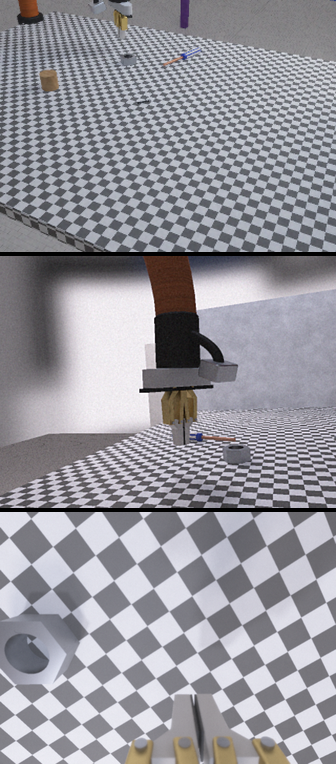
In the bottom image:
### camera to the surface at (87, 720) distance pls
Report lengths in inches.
6.2 inches.

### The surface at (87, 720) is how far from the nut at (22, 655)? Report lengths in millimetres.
66 millimetres.

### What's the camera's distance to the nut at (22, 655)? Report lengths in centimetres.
13.0 centimetres.

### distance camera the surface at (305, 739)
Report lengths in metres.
0.166 metres.

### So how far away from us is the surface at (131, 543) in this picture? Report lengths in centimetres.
12.0 centimetres.

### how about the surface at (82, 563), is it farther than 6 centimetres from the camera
Yep.

